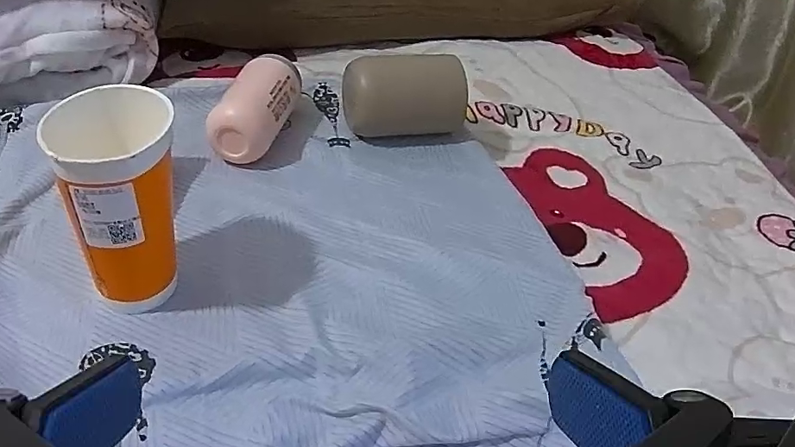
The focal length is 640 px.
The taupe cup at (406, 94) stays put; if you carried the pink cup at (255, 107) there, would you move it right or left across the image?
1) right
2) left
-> 1
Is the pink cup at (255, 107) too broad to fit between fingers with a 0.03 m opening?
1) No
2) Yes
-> 2
